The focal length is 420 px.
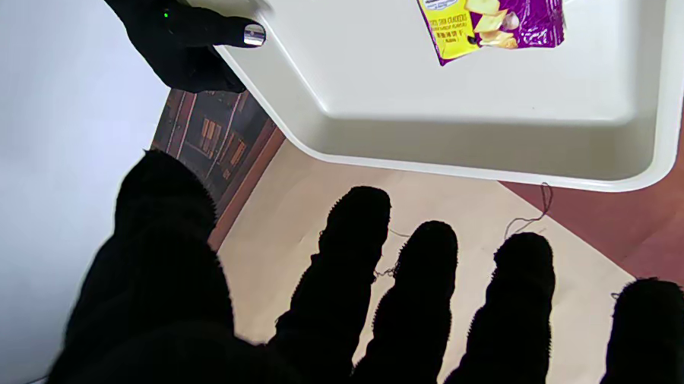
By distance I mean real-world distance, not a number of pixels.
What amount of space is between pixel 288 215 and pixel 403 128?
0.763 m

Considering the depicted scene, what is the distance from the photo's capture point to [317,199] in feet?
3.393

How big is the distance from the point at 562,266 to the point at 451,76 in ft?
1.736

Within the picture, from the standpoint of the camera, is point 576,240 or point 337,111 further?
point 576,240

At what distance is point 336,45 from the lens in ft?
1.078

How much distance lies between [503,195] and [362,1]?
1.915ft

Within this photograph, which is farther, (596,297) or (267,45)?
(596,297)

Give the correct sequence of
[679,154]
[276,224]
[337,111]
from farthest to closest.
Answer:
[276,224], [679,154], [337,111]

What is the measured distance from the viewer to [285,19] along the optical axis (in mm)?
318

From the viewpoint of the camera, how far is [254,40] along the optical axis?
0.300m

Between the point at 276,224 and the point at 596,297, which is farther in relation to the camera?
the point at 276,224

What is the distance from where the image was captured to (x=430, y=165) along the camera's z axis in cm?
34.0

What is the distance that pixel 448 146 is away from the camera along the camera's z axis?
337 millimetres

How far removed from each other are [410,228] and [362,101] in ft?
1.809

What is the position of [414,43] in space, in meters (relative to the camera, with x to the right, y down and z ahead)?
(0.051, -0.104, 0.295)

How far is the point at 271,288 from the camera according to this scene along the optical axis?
3.628 ft

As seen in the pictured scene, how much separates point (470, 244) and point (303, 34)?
594 mm

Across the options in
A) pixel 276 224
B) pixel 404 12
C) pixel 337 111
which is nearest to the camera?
pixel 404 12

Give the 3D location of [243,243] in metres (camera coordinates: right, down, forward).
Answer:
(-0.289, 0.151, 1.214)

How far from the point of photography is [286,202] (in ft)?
3.629

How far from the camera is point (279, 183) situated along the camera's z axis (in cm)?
114.2

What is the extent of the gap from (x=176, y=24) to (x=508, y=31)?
0.206 m

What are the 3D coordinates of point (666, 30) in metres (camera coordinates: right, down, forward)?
(0.140, -0.069, 0.181)
